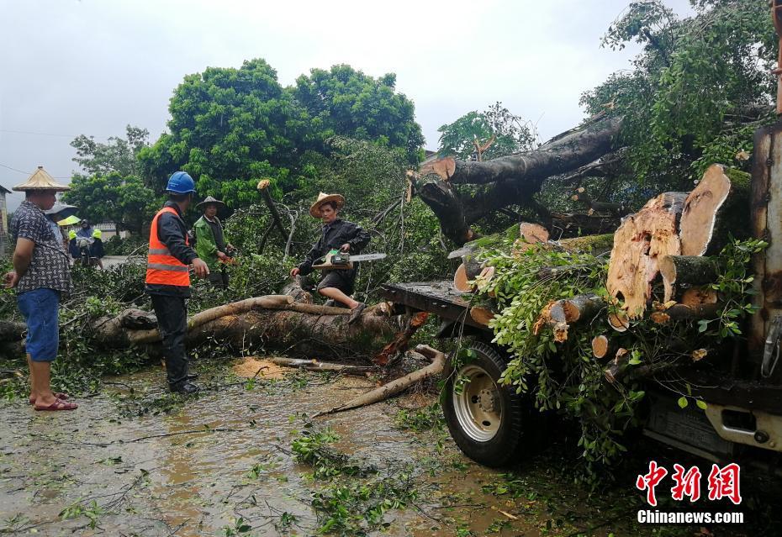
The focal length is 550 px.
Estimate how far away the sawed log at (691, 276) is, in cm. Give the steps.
Endpoints: (659, 273), (715, 273)
True size ≈ 24.2 cm
Apparent size = 715 - 659 = 56 px
Depth = focal length * true size / apparent size = 550 * 24.2 / 56 = 237.7 cm
